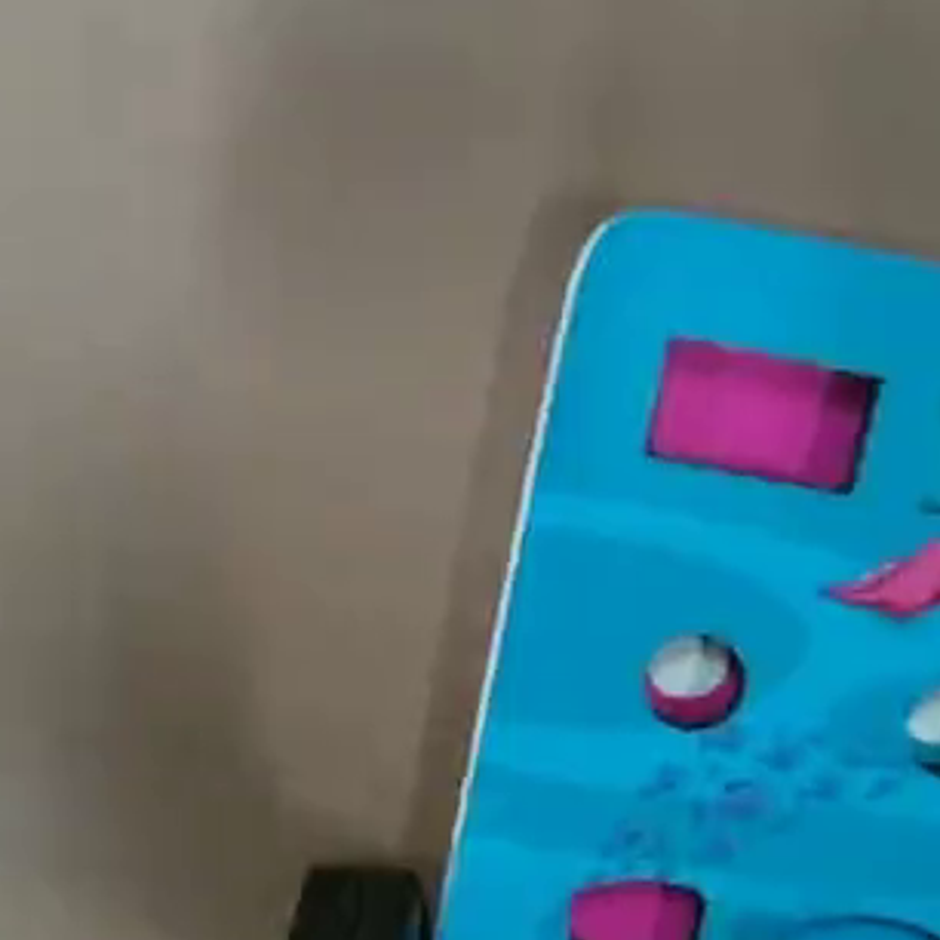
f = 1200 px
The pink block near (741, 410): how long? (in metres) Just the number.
0.025
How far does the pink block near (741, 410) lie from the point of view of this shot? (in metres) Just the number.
0.138
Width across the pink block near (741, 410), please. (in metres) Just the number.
0.014
